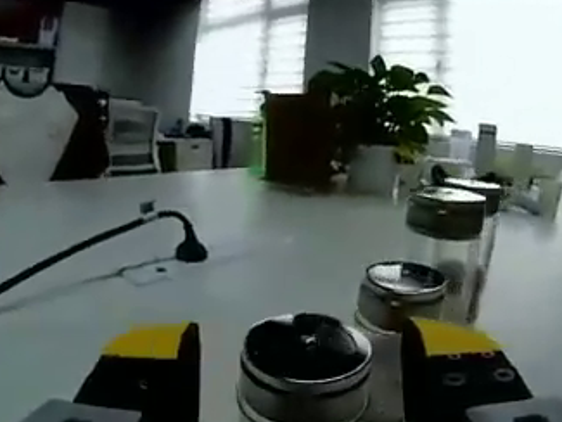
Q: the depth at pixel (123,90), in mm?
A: Roughly 4698 millimetres.
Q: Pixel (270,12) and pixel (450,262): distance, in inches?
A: The distance is about 143.8 inches.
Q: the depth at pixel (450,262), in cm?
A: I'd estimate 21.2 centimetres.
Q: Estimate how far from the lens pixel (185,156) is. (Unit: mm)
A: Its depth is about 3084 millimetres.
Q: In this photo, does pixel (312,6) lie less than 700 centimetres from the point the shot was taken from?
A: yes
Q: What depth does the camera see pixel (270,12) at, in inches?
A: Approximately 128.3 inches.
